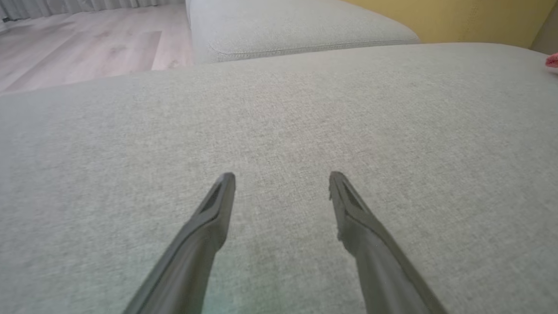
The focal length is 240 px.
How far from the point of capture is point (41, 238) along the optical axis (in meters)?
0.112

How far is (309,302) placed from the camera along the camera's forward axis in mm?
94

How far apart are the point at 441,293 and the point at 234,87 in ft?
0.703

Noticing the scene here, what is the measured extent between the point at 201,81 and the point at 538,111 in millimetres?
321

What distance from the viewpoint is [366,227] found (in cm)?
7.4

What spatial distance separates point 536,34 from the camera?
604 millimetres

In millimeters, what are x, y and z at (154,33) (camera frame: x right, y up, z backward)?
(-974, 967, -1853)

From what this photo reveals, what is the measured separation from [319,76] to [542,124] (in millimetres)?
197

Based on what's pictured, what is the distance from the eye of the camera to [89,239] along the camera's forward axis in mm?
111

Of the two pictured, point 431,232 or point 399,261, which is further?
point 431,232

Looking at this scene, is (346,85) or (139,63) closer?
(346,85)

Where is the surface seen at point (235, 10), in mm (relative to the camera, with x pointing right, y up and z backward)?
(-119, 403, -655)

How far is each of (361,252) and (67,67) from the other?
184.7cm

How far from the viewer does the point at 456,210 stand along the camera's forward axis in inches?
4.90

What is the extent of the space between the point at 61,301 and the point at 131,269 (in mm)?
29

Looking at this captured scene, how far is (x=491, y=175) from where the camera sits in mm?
142

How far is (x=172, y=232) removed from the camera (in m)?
0.114

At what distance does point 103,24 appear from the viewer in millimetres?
2134

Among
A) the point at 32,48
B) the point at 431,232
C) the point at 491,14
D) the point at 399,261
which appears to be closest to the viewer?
the point at 399,261

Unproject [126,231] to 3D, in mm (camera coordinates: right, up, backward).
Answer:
(-74, -37, -115)

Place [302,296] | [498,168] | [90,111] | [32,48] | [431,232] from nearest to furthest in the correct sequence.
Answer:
1. [302,296]
2. [431,232]
3. [498,168]
4. [90,111]
5. [32,48]

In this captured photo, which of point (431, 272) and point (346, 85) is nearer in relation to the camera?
point (431, 272)

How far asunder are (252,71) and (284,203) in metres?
0.187
